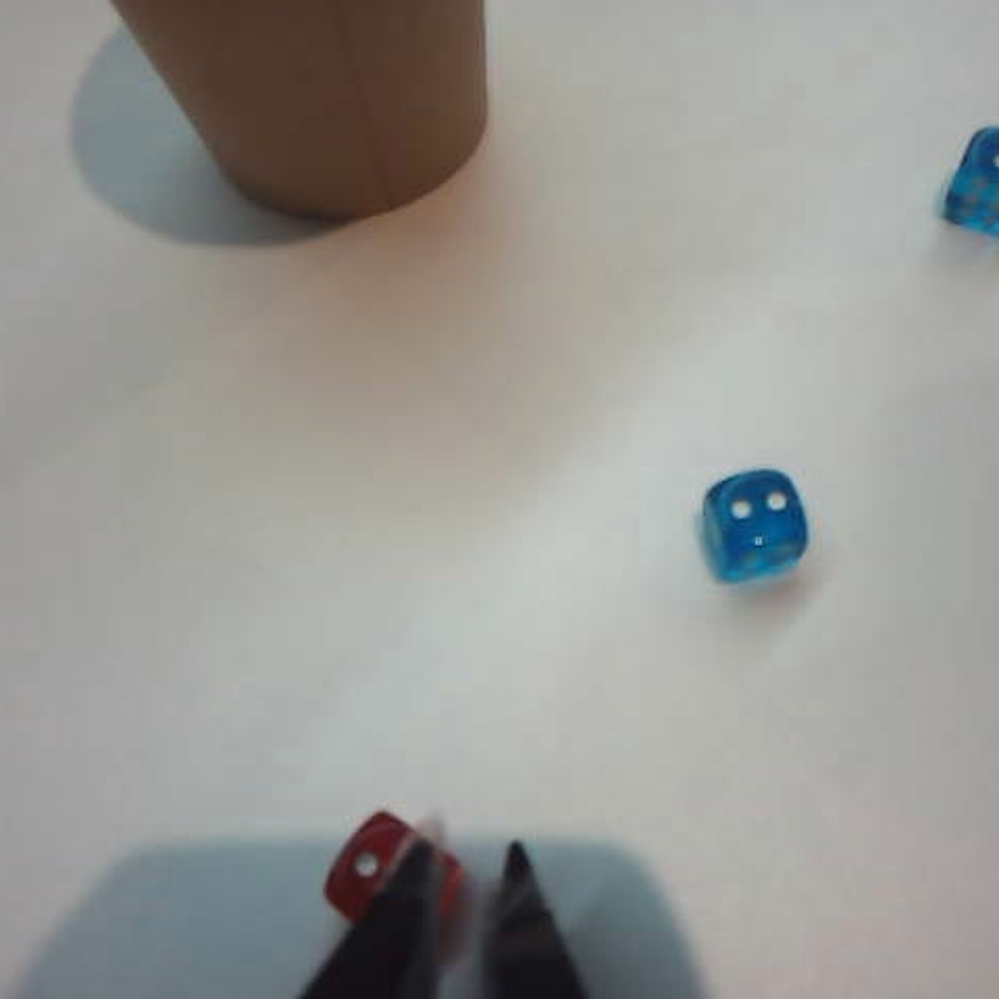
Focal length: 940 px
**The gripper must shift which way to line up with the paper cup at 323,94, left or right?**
The paper cup at 323,94? left.

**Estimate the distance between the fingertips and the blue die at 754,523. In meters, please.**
Roughly 0.057 m.

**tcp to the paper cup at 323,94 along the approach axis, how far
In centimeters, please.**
That'd be 8.6 cm.

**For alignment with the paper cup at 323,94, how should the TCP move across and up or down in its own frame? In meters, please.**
The gripper should go 0.026 m left and 0.064 m up.

